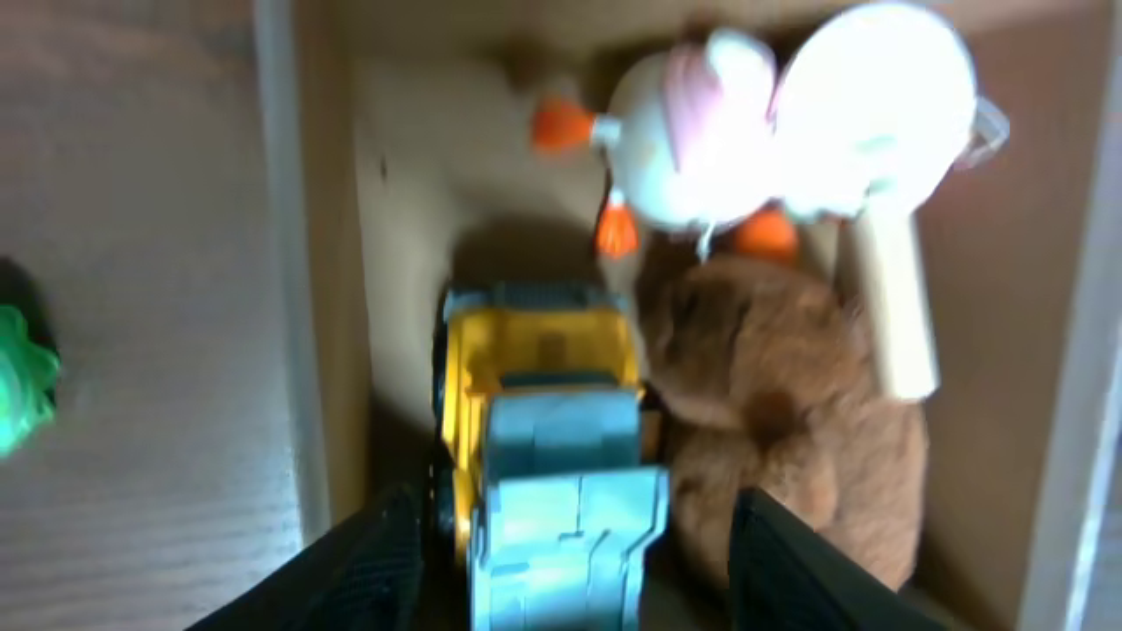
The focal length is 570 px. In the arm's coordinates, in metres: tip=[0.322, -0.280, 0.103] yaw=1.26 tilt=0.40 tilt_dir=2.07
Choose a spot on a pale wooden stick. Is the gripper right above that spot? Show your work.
Pale wooden stick: at (891, 307)
Spot straight below the gripper: (518, 444)
Gap right in the image ≈ 0.098 m
Gap up in the image ≈ 0.027 m
Image right, in the arm's axes = (cos(yaw), sin(yaw)) = (cos(1.26), sin(1.26)) = (0.306, 0.952)
Image up, in the arm's axes = (-sin(yaw), cos(yaw)) = (-0.952, 0.306)
Move = gap right · image right + gap up · image up = 0.098 · (0.306, 0.952) + 0.027 · (-0.952, 0.306) = (0.004, 0.102) m
New position = tip + move = (0.322, -0.280) + (0.004, 0.102) = (0.326, -0.178) m
Distance to move = √(0.004² + 0.102²) = 0.102 m
Lined up (within 0.02 m)? 0.102 ≥ 0.02, so no
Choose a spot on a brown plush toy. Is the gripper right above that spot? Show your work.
Brown plush toy: at (798, 395)
Spot straight below the gripper: (518, 444)
Gap right in the image ≈ 0.073 m
Gap up in the image ≈ 0.006 m
Image right, in the arm's axes = (cos(yaw), sin(yaw)) = (cos(1.26), sin(1.26)) = (0.306, 0.952)
Image up, in the arm's axes = (-sin(yaw), cos(yaw)) = (-0.952, 0.306)
Move = gap right · image right + gap up · image up = 0.073 · (0.306, 0.952) + 0.006 · (-0.952, 0.306) = (0.017, 0.071) m
New position = tip + move = (0.322, -0.280) + (0.017, 0.071) = (0.339, -0.209) m
Distance to move = √(0.017² + 0.071²) = 0.073 m
Lined up (within 0.02 m)? 0.073 ≥ 0.02, so no
